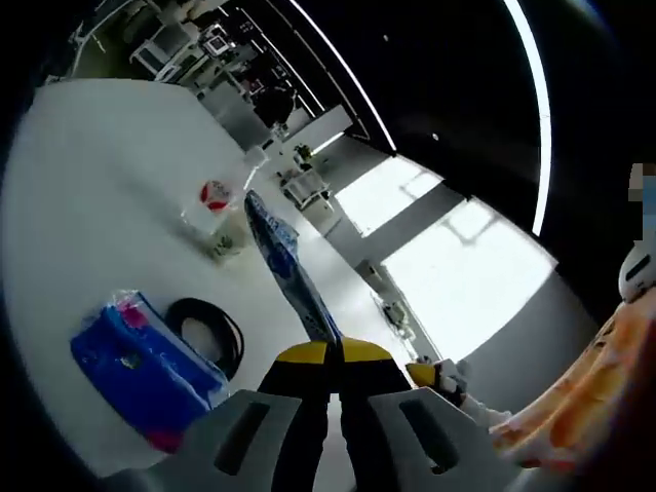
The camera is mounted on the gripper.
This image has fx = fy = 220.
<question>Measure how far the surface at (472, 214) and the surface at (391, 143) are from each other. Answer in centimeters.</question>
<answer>257.6cm</answer>
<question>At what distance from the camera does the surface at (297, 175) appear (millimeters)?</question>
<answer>3317mm</answer>
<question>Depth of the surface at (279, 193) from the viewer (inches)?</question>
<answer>41.1in</answer>
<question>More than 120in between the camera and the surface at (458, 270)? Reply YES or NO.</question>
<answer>NO</answer>
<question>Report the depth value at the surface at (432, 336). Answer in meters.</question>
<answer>2.035m</answer>
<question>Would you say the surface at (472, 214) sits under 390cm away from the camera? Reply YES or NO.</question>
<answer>YES</answer>
